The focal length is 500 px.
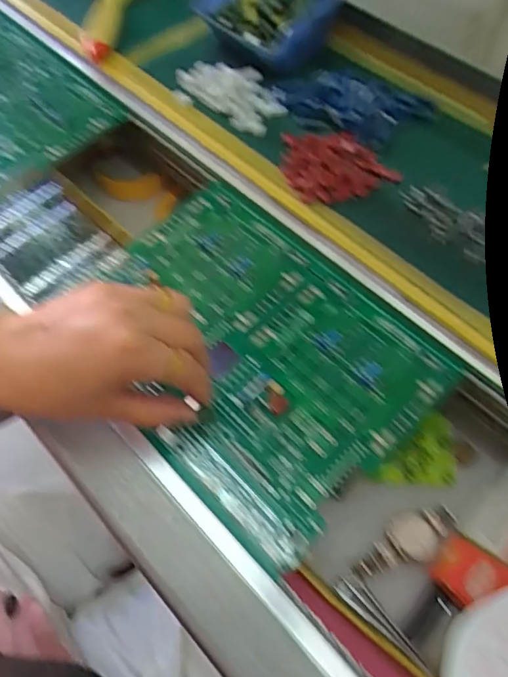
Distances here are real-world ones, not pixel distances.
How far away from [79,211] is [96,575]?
0.363 metres

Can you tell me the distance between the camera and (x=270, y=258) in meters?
0.367

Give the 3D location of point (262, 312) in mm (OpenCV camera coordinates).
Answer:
(6, -18, 347)

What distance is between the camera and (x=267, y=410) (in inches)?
12.30

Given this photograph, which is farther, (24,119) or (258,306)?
(24,119)

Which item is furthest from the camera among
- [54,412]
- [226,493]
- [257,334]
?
[257,334]

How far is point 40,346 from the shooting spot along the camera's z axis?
0.247 m

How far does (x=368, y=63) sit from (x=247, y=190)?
18.0cm

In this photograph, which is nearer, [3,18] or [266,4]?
[266,4]

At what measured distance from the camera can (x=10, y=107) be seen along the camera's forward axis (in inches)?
18.24

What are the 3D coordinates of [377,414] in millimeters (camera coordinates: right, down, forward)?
(77, 48, 310)

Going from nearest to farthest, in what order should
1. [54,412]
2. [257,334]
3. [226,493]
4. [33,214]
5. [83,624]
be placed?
[54,412]
[226,493]
[257,334]
[83,624]
[33,214]

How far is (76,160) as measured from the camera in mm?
506

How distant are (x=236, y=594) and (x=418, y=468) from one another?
0.170 metres

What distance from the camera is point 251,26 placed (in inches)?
17.04

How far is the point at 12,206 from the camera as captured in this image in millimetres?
527

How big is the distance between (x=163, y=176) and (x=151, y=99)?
0.220 feet

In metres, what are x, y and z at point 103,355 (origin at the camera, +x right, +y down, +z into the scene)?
(-0.073, 0.008, 0.242)

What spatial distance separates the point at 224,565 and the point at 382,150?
0.321 meters

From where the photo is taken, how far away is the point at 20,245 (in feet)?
1.684

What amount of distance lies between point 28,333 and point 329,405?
0.179 metres

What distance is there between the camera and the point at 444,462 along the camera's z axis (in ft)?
1.205

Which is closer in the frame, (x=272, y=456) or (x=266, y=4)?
(x=272, y=456)
